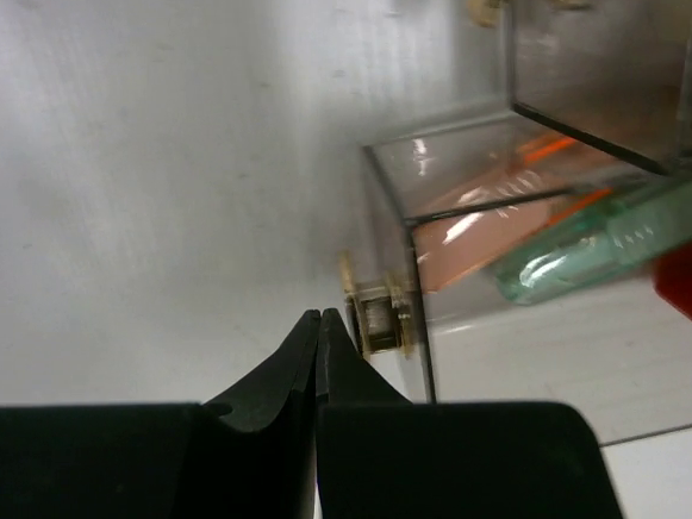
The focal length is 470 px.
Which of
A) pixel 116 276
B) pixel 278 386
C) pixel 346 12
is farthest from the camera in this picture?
pixel 116 276

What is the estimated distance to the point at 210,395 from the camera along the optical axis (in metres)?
0.186

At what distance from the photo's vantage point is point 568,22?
13.7cm

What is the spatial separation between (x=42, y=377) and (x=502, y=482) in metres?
0.191

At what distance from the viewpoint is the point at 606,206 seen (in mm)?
152

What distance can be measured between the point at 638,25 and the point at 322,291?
0.423ft

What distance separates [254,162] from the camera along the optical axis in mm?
145

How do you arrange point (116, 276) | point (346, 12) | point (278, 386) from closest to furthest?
1. point (278, 386)
2. point (346, 12)
3. point (116, 276)

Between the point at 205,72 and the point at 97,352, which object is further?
the point at 97,352

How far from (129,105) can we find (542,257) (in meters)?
0.138

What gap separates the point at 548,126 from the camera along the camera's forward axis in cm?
14.8

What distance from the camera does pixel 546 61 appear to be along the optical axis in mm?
141

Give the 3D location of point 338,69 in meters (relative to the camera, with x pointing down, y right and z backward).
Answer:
(-0.055, -0.002, -0.135)

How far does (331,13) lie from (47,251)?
116 millimetres

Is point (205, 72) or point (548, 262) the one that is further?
point (548, 262)

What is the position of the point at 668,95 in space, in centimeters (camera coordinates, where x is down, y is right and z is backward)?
(-5.2, 10.3, -15.0)

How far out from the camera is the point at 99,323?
165 mm

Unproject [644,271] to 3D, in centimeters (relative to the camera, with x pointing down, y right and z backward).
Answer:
(0.5, 11.7, -18.3)

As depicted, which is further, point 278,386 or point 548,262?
point 548,262

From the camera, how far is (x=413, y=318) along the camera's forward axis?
0.139 metres

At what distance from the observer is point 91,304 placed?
0.161 m

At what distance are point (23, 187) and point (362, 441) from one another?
15.0cm

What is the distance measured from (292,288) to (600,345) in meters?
0.134
